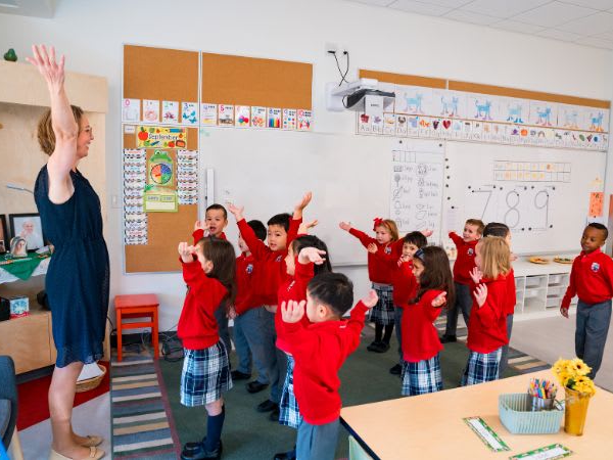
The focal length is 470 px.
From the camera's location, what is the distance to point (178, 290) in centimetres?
413

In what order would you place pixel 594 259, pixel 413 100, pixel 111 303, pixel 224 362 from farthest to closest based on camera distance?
pixel 413 100 → pixel 111 303 → pixel 594 259 → pixel 224 362

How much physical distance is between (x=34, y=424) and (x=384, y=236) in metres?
2.65

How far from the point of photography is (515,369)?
3650mm

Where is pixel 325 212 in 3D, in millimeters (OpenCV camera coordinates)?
(181, -172, 4547)

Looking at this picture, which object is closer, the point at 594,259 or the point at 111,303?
the point at 594,259

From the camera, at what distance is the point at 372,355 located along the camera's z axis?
149 inches

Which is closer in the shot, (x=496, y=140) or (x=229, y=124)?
(x=229, y=124)

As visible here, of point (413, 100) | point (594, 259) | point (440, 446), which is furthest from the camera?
point (413, 100)

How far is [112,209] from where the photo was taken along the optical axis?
3.86 m

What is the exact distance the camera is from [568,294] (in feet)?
11.6

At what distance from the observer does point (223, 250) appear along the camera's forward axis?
2.33 metres

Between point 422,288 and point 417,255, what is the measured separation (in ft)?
0.65

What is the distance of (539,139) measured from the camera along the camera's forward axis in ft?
18.0

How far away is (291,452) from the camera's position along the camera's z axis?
2310 millimetres

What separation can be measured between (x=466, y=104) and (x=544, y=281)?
2.09 m

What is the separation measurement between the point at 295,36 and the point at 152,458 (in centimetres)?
355

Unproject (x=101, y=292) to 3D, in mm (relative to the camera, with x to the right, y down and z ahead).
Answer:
(-943, 289, 2178)

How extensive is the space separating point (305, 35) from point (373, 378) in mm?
3034

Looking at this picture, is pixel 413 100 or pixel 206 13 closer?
pixel 206 13

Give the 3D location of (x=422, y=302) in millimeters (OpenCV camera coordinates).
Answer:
(623, 387, 2544)

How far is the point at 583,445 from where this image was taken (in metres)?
1.45

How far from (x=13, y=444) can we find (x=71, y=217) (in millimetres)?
953
